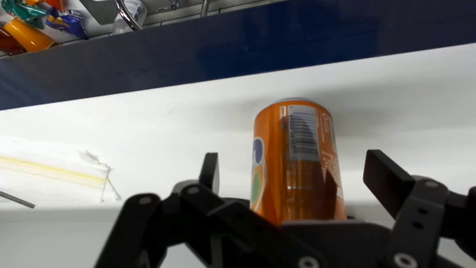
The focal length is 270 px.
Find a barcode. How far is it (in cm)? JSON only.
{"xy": [301, 118], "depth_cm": 17.3}
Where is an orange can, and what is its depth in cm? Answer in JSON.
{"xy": [280, 158], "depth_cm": 16.2}
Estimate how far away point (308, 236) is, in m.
0.087
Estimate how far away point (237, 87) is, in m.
0.179
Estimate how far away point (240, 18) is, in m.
0.207
